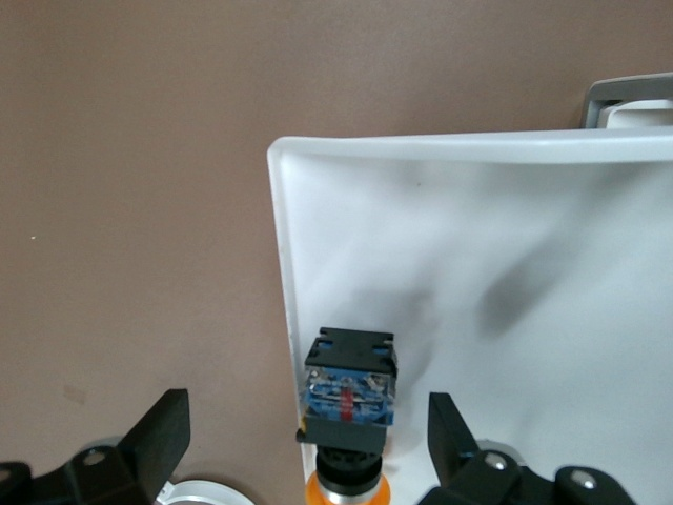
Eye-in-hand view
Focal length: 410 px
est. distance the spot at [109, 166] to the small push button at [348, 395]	35.5 centimeters
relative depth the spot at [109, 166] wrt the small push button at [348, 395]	23.1 centimeters
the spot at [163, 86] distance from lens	36.0 centimeters
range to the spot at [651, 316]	17.0 centimeters
